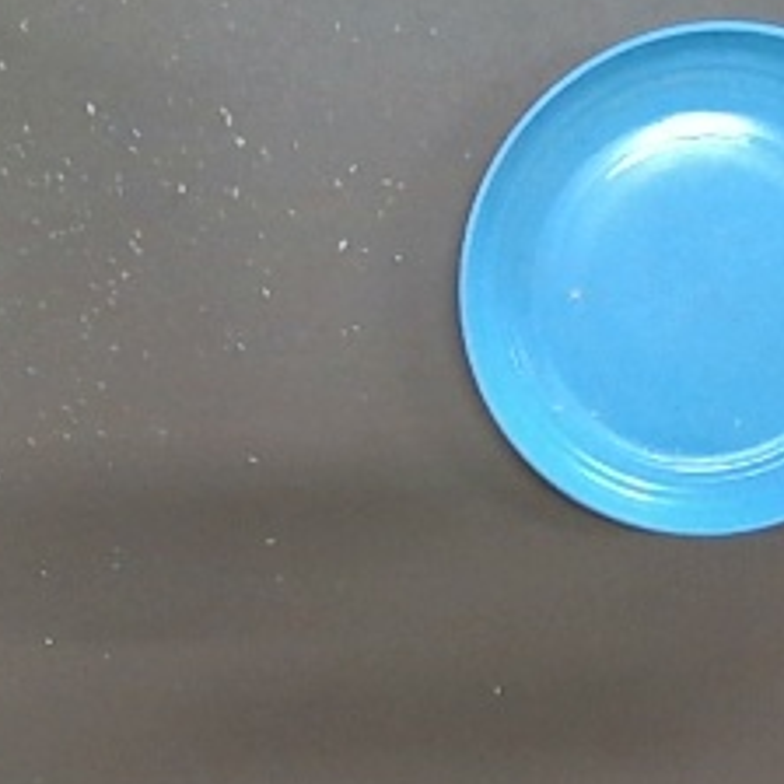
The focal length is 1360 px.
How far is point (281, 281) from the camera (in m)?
0.551
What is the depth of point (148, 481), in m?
0.574
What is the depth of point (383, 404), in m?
0.566
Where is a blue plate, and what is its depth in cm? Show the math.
Pixel: (712, 267)
Edge pixels: (714, 26), (714, 533)
Span in pixels = 533 - 26 = 507 px
Real span: about 19.7 cm
Depth = focal length * real span / span in pixels = 1360 * 19.7 / 507 = 52.8 cm
